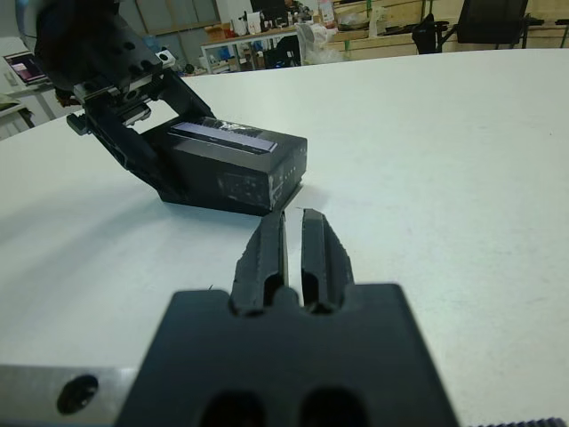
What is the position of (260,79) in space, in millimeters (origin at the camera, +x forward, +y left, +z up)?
(619, 79, 349)

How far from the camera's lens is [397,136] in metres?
0.251

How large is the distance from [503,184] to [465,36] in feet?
8.717

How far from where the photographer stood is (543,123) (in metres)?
0.227

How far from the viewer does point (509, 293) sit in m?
0.110

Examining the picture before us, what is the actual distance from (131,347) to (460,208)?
0.613 feet

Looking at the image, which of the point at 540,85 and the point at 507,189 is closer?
the point at 507,189

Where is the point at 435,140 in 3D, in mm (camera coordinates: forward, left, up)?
(232, -124, 77)

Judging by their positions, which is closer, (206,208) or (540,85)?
(206,208)

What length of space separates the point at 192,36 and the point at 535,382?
217.41 inches

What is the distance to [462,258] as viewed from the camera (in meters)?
0.128

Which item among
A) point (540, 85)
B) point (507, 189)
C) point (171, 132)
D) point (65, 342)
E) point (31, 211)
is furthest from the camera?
point (540, 85)

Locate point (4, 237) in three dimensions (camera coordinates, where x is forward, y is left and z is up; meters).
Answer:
(0.214, 0.243, -0.007)

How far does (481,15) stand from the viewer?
1861 mm

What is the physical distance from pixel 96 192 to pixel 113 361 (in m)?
0.204

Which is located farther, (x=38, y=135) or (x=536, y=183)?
(x=38, y=135)

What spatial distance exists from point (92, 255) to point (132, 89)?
0.398ft

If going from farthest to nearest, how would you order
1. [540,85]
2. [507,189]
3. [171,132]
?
[540,85]
[171,132]
[507,189]

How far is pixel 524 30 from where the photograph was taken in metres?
1.709

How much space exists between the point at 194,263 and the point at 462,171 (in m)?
0.191

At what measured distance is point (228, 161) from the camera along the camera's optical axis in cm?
16.6

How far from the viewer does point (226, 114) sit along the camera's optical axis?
0.415 m

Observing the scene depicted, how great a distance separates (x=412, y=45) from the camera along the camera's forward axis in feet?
7.610
